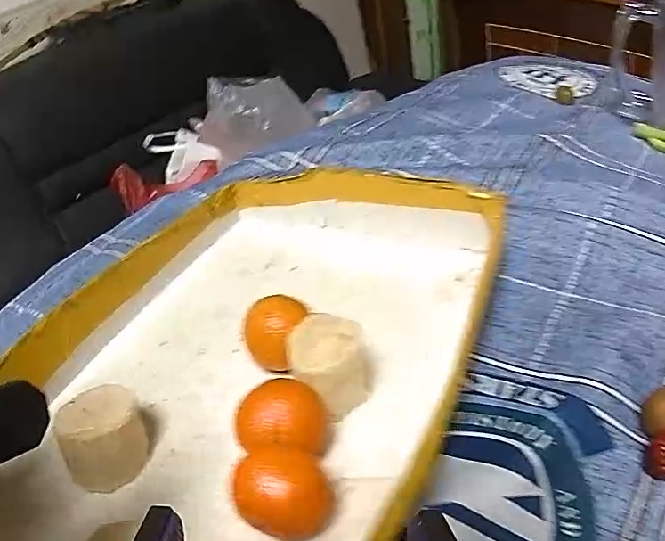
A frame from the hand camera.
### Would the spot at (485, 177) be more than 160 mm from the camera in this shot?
Yes

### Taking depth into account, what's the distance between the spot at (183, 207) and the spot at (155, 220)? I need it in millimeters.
Around 24 mm.

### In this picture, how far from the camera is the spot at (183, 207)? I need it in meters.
Somewhere near 0.398 m.

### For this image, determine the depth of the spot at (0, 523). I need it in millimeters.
Roughly 183 mm.

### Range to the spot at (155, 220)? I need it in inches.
The spot at (155, 220) sits about 15.3 in away.

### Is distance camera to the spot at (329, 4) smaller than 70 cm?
No

